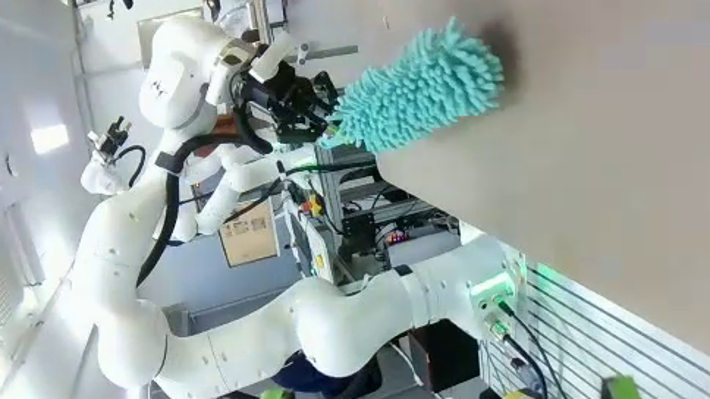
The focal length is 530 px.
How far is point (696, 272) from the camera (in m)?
0.387
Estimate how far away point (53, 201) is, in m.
2.960
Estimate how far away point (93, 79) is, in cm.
408.1
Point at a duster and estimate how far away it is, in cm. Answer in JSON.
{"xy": [421, 94], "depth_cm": 57.4}
